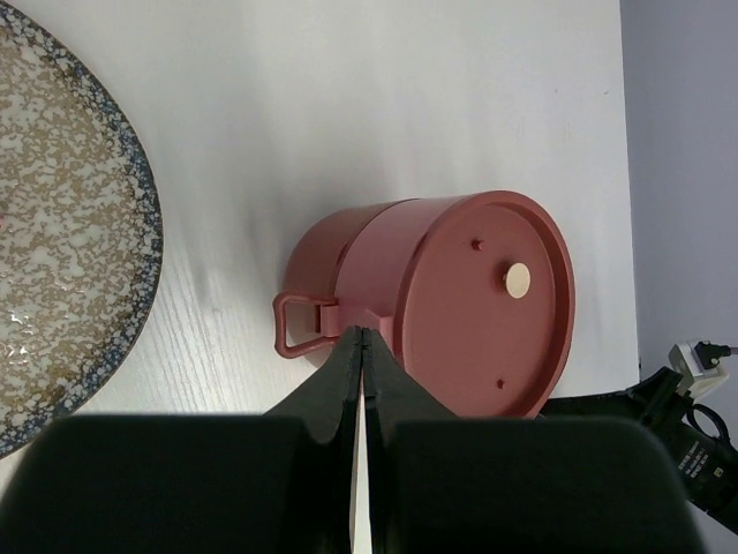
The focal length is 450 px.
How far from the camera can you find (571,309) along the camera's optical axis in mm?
293

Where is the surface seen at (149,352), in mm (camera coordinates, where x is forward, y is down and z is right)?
(305, 49, -151)

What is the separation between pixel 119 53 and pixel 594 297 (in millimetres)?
598

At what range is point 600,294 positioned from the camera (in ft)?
2.045

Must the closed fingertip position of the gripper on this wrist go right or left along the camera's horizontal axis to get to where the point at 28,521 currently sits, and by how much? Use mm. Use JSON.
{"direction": "left", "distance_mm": 20}

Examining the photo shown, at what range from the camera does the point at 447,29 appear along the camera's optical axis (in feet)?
1.419

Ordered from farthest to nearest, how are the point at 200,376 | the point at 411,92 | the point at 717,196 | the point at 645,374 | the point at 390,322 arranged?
the point at 645,374 → the point at 717,196 → the point at 411,92 → the point at 200,376 → the point at 390,322

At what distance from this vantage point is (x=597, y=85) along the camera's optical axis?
580 millimetres

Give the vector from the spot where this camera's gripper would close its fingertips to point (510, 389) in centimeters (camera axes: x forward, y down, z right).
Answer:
(13.1, 4.8, 8.9)

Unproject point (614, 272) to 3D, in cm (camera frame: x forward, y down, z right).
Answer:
(64.0, -1.2, 34.9)

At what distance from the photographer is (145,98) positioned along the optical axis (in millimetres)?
292

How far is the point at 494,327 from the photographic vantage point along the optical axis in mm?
266

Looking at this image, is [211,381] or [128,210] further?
[211,381]

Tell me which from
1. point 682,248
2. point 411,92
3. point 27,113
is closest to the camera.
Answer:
point 27,113

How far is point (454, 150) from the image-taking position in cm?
44.9

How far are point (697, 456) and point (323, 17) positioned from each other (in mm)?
478

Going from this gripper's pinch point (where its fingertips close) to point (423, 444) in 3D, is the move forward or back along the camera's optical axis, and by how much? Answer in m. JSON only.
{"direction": "back", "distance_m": 0.116}

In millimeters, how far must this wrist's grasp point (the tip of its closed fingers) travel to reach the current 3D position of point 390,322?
71

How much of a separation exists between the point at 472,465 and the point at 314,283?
0.888 ft

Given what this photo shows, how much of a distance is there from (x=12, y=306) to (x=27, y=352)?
0.028 meters

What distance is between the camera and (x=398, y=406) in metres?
0.083

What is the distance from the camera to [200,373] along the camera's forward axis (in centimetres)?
32.5

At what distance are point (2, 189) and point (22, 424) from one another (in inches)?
5.26

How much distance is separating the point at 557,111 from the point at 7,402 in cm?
58.4

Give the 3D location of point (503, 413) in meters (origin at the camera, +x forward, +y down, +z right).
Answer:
(0.277, 0.082, 0.082)

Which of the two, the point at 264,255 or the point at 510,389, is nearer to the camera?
the point at 510,389

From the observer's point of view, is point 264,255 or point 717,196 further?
point 717,196
